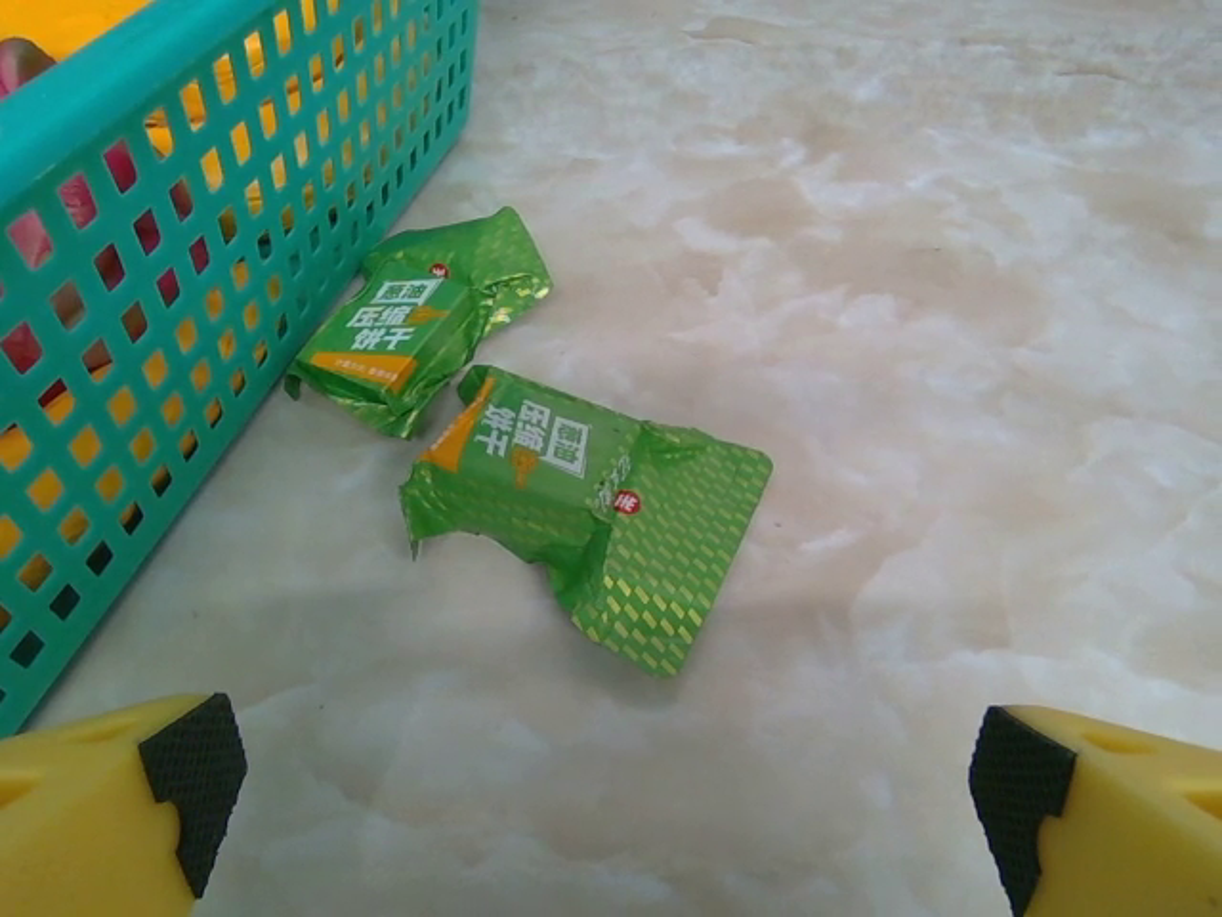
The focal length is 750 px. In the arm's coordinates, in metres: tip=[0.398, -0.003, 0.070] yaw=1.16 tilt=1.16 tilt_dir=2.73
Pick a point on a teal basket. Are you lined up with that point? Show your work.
Teal basket: at (298, 115)
Spot straight below the gripper: (604, 850)
Error right in the image ≈ -0.070 m
Error up in the image ≈ 0.138 m
Image right, in the arm's axes = (cos(yaw), sin(yaw)) = (cos(1.16), sin(1.16)) = (0.399, 0.917)
Image up, in the arm's axes = (-sin(yaw), cos(yaw)) = (-0.917, 0.399)
Move = error right × image right + error up × image up = -0.070 × (0.399, 0.917) + 0.138 × (-0.917, 0.399) = (-0.154, -0.009) m
Target = tip + move = (0.398, -0.003) + (-0.154, -0.009) = (0.244, -0.012) m
Distance to move = √((-0.154)² + (-0.009)²) = 0.154 m
Lined up (within 0.02 m)? 0.154 ≥ 0.02, so no
